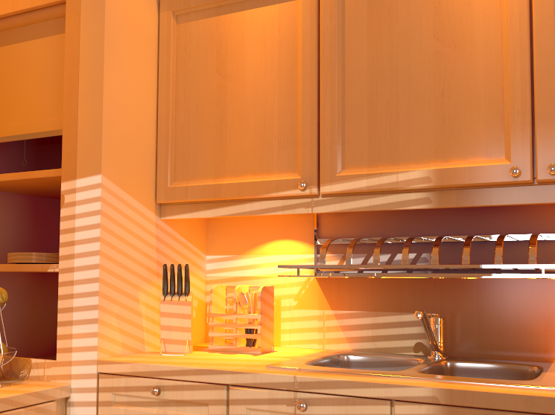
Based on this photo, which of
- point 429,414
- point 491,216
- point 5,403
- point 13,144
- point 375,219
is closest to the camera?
point 429,414

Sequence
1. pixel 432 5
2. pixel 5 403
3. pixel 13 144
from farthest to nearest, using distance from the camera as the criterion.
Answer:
pixel 13 144, pixel 432 5, pixel 5 403

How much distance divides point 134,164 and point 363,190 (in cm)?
76

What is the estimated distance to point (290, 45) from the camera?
2.07 meters

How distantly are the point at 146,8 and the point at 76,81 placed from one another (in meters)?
0.37

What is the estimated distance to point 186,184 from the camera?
2.19m

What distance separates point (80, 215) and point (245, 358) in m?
0.67

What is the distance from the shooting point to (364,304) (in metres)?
2.22

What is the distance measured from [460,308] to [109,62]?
4.40ft

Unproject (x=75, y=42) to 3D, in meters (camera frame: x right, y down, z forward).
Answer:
(-0.64, -0.52, 2.10)

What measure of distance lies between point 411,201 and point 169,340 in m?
0.89

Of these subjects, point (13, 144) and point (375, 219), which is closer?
point (375, 219)

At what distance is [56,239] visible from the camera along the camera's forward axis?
9.08 feet

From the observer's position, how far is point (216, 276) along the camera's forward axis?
8.16 feet

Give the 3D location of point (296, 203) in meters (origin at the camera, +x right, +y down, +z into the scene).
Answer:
(0.06, -0.01, 2.04)

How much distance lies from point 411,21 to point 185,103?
78cm

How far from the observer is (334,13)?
2.01 metres

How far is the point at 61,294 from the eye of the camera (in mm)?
2033

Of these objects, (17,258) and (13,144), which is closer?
(17,258)

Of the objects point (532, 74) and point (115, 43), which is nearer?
point (532, 74)

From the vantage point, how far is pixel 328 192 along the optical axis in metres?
1.96

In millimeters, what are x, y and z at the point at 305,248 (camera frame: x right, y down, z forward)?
(100, 144, 2337)

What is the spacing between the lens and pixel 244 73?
7.02 ft
